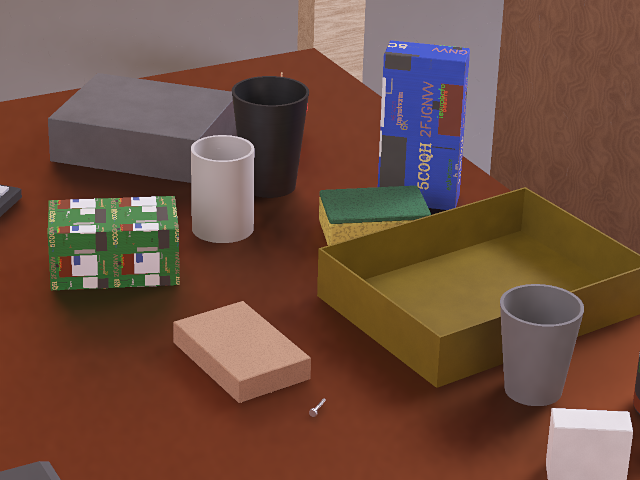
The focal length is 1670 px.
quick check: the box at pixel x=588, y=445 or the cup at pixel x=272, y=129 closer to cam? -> The box
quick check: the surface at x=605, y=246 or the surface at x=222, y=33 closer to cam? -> The surface at x=605, y=246
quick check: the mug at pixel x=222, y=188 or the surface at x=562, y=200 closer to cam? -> The mug at pixel x=222, y=188
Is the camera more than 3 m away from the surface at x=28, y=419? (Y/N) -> N
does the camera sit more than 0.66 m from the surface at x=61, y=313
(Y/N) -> Y
